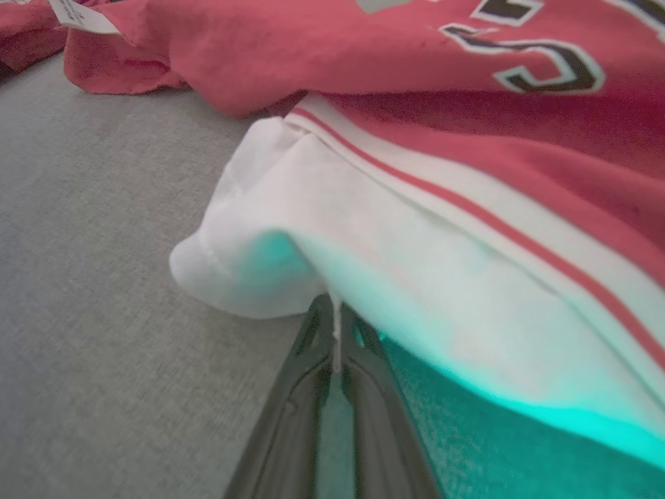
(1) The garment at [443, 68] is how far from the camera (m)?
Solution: ~0.110 metres
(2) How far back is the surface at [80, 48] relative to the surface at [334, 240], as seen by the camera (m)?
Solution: ~0.124 metres
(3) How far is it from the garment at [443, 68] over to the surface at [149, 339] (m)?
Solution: ~0.130 metres
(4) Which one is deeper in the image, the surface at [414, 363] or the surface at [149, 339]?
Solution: the surface at [149, 339]
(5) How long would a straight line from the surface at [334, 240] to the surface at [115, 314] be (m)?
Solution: ~0.091 metres
